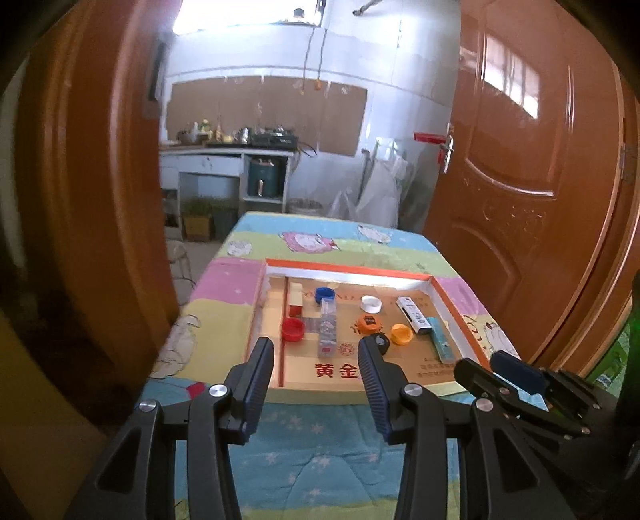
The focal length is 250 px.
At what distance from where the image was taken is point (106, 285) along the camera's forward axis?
0.154 metres

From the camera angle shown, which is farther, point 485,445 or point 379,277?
point 379,277

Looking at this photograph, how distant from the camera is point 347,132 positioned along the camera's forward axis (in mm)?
1829

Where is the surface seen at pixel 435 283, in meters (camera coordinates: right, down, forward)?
(0.210, 0.006, 0.407)

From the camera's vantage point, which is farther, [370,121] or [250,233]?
[370,121]

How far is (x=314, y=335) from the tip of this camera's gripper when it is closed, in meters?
0.174

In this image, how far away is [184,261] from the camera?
4.849ft

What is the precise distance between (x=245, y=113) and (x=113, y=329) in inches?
85.14

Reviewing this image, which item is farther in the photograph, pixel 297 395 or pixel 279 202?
pixel 279 202

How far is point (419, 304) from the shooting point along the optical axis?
1.284 feet

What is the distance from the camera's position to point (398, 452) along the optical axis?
18.5cm

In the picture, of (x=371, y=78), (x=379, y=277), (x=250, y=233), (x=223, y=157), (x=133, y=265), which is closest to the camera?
(x=133, y=265)

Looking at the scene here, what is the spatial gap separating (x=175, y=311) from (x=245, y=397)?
0.871ft

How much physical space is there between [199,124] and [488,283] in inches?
92.82

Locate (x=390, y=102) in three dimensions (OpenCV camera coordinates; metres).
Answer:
(0.632, -1.556, 1.671)

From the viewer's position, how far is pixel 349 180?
200.6 centimetres

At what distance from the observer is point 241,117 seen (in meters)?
1.704

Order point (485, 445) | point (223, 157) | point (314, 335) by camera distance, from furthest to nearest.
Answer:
point (223, 157)
point (314, 335)
point (485, 445)

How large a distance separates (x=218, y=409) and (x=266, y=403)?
0.552 ft

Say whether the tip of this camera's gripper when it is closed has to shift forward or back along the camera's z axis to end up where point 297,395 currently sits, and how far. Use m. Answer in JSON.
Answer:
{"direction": "forward", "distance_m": 0.077}

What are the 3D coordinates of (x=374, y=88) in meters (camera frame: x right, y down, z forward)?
(0.484, -1.649, 1.603)

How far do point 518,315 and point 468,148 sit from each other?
677mm

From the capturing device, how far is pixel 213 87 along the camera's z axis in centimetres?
151.2

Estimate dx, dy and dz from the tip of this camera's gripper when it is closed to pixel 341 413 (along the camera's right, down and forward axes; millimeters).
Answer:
(24, 99, 89)

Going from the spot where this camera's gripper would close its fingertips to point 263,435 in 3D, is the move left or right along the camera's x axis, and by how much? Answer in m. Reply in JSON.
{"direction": "left", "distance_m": 0.050}

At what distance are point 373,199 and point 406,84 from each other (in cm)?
129.4

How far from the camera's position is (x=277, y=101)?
1.654 metres
